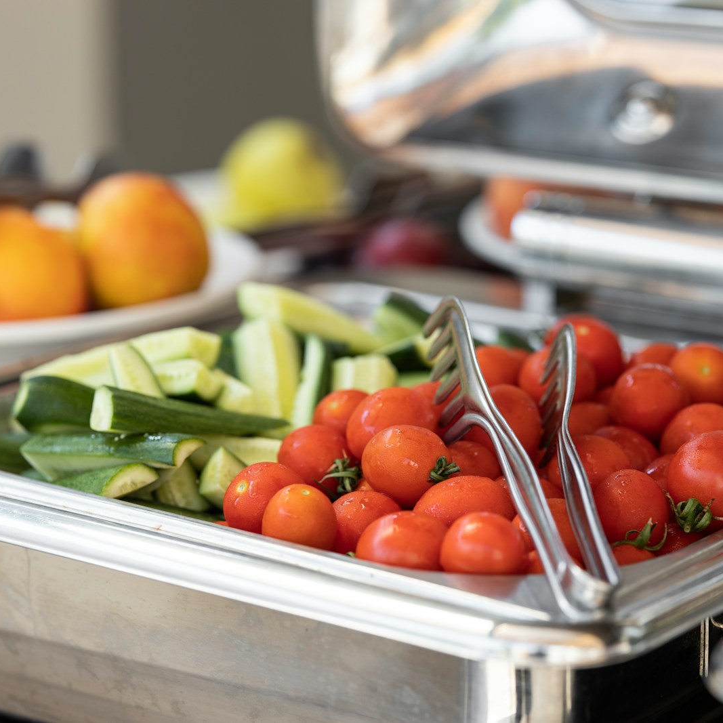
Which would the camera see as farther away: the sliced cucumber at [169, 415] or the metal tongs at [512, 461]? sliced cucumber
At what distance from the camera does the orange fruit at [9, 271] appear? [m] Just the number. 1.029
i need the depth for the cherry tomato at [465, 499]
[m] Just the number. 0.712
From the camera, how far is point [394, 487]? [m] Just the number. 0.738
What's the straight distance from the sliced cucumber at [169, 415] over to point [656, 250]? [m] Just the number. 0.289
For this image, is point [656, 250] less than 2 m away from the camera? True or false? True.
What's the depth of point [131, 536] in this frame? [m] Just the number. 0.703
